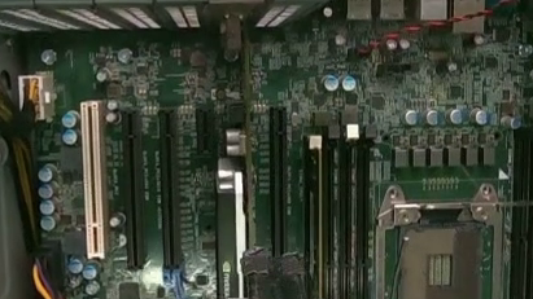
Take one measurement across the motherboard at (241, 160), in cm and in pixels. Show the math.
Real size ≈ 27.4 cm
Edges: (38, 160), (514, 160)
Apparent size = 514 − 38 = 476 px
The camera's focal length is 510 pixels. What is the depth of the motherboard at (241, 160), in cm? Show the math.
Distance from the camera = focal length × real size ÷ apparent size = 510 × 27.4 ÷ 476 = 29.4 cm
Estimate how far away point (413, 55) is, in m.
0.29
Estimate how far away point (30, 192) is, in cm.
27.5
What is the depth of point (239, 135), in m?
0.23
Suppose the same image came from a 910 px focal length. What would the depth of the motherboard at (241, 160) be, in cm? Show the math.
Distance from the camera = focal length × real size ÷ apparent size = 910 × 27.4 ÷ 476 = 52.4 cm
